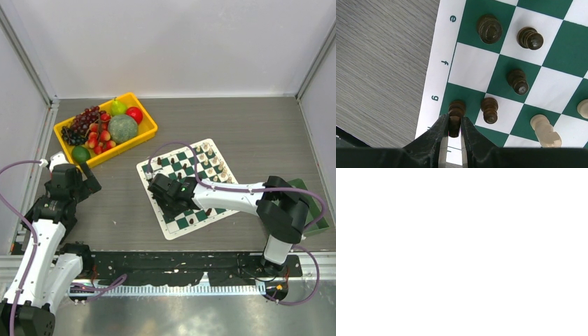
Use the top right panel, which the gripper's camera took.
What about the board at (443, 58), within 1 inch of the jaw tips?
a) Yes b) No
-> b) No
